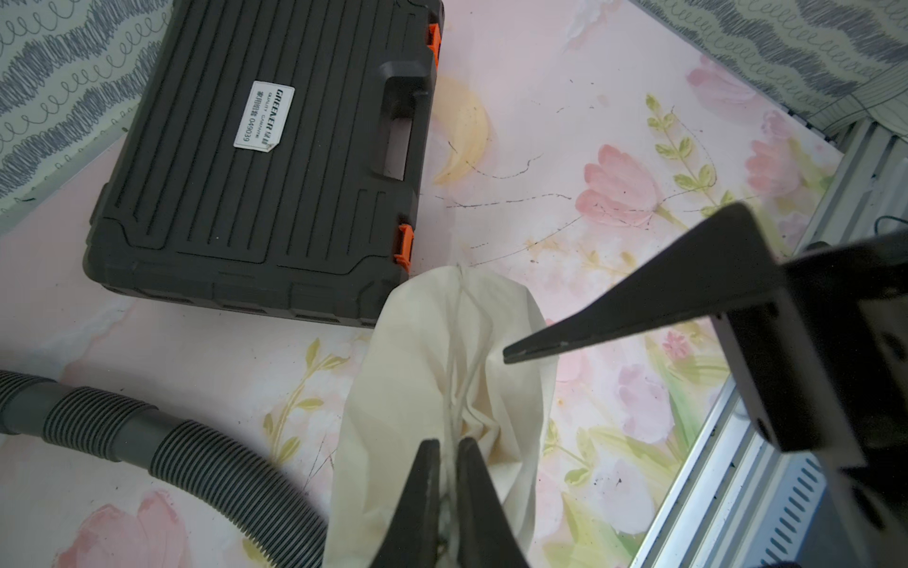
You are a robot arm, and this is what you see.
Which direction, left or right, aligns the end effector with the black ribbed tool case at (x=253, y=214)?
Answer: left
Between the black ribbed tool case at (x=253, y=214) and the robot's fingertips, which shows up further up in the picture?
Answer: the black ribbed tool case at (x=253, y=214)
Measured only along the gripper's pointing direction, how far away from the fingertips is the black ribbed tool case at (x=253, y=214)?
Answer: about 21.5 cm
